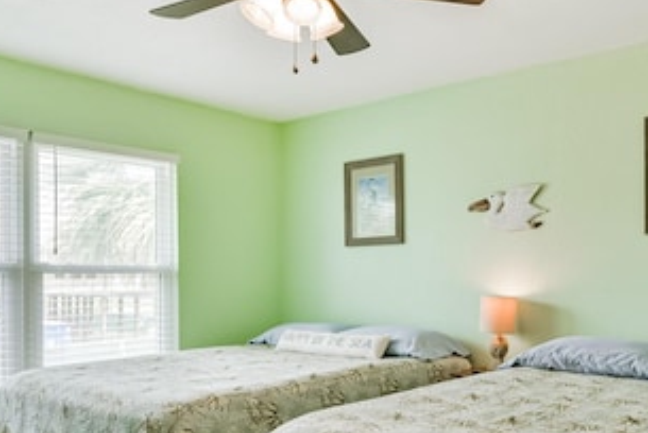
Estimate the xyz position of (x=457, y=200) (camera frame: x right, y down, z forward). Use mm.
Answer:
(835, -92, 3811)

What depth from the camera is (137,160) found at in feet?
13.5

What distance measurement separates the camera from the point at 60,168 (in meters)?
3.82

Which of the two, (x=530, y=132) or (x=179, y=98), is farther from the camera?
(x=179, y=98)

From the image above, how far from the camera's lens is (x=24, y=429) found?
9.87ft

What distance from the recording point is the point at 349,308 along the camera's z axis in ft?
14.4

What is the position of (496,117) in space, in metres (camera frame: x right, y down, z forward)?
(1.03, -0.58, 3.66)

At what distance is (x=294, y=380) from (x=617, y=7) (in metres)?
2.17

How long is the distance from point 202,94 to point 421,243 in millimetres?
1699

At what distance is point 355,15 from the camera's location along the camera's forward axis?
9.62 ft

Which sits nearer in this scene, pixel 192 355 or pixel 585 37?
pixel 585 37

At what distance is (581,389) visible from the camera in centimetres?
233

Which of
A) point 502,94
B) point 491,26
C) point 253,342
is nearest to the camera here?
point 491,26

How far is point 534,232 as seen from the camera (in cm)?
342

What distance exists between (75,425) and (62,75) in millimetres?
2084

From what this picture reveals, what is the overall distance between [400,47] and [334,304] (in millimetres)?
1939

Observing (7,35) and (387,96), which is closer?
(7,35)

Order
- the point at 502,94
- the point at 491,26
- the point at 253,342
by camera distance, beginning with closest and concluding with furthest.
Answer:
the point at 491,26 < the point at 502,94 < the point at 253,342

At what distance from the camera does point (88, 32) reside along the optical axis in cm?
327

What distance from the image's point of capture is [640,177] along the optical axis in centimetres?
302

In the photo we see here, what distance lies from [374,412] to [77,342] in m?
2.39

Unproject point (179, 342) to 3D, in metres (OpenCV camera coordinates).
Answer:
(-0.92, 0.84, 4.24)

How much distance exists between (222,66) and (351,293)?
1700 millimetres
